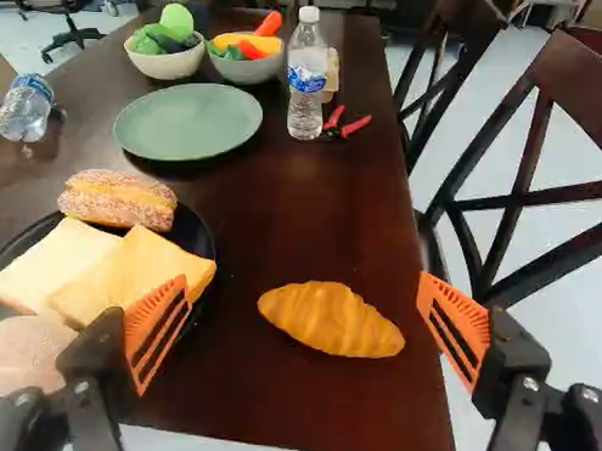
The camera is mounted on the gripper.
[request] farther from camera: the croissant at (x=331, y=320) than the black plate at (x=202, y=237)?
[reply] No
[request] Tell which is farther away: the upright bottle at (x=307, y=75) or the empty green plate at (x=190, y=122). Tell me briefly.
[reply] The empty green plate, I'd say.
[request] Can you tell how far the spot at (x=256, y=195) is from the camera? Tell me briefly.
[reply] Approximately 41.9 cm.
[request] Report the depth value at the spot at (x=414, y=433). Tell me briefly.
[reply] That's 24.2 cm.
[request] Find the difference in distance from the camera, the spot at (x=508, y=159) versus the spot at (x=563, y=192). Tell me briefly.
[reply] The spot at (x=508, y=159) is 117.0 cm farther back.
